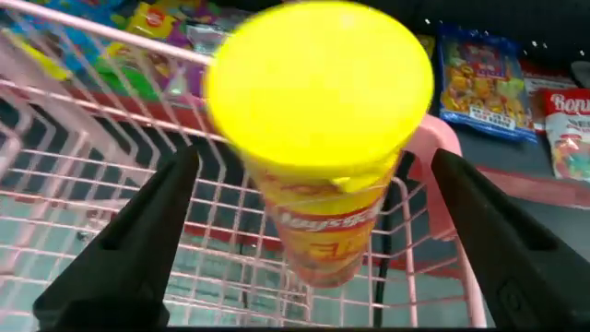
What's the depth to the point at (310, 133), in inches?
3.3 in
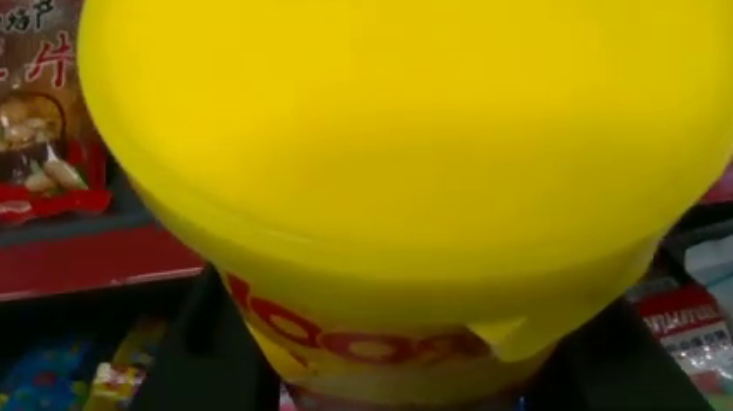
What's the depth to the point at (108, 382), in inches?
30.2 in
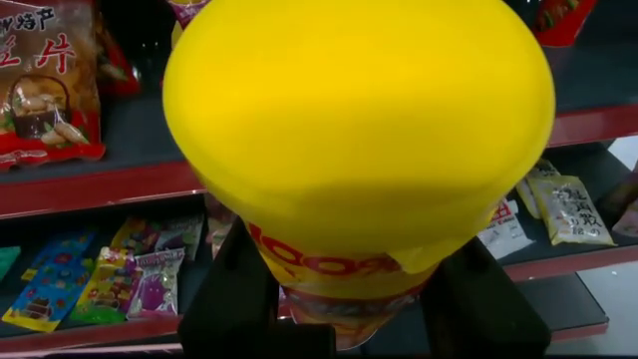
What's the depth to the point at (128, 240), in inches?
29.8 in
